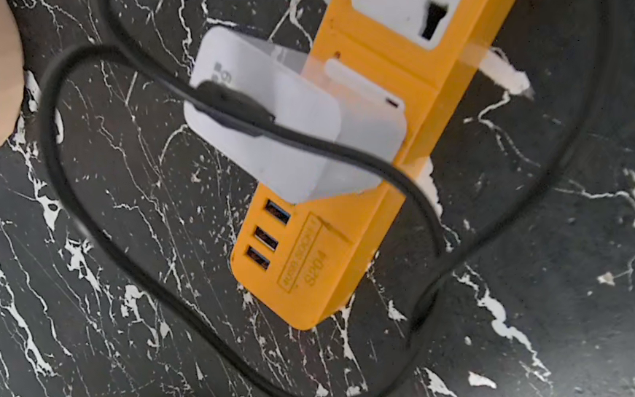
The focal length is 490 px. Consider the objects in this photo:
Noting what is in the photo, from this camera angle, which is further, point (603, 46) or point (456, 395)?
point (456, 395)

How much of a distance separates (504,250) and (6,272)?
0.349 m

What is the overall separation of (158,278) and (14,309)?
16.3cm

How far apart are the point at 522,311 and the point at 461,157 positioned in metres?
0.060

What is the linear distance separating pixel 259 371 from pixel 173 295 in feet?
0.210

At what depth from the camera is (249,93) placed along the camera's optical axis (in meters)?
0.136

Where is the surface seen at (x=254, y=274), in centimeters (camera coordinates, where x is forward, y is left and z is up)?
(20.8, 2.8, -3.2)

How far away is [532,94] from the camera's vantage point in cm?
18.3

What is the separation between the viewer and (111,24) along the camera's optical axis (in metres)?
0.262

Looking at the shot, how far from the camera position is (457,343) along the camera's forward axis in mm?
201

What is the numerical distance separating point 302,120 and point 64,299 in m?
0.271

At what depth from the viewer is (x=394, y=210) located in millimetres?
199

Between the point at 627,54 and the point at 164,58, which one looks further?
the point at 164,58

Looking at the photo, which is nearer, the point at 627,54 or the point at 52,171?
the point at 627,54

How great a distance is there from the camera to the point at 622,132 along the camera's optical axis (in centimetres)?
17.0

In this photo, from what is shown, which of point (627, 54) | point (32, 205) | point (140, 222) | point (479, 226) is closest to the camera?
point (627, 54)

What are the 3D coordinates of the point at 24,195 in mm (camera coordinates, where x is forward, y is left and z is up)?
(331, 201, 0)

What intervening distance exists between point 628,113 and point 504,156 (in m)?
0.039

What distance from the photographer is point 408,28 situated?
171 mm

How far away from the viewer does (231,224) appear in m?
0.250

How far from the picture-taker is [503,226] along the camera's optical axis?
18.5 cm

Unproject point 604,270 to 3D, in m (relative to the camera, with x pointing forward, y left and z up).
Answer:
(0.175, -0.100, -0.025)

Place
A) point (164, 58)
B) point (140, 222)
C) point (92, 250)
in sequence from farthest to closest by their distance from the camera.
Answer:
1. point (92, 250)
2. point (140, 222)
3. point (164, 58)
